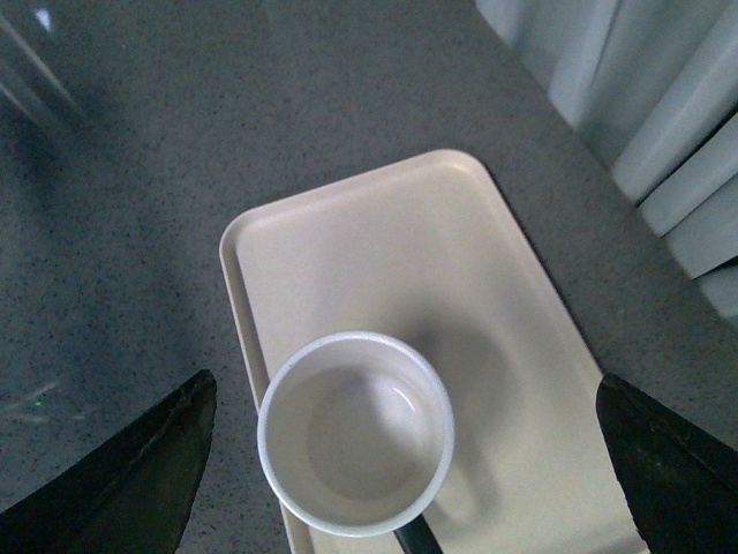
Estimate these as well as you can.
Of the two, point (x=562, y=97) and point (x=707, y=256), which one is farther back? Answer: Point (x=562, y=97).
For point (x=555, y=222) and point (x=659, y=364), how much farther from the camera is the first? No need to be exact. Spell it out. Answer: Five centimetres.
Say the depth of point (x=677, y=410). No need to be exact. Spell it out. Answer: Thirty centimetres.
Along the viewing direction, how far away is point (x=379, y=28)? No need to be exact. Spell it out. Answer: Forty-seven centimetres.
